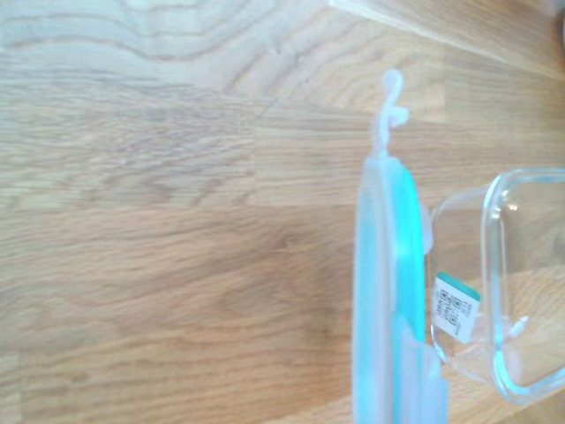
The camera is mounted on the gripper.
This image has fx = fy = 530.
can see the food container:
true
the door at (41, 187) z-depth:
not in the image
dist pixel (174, 217) to pixel (345, 162):
0.103 m
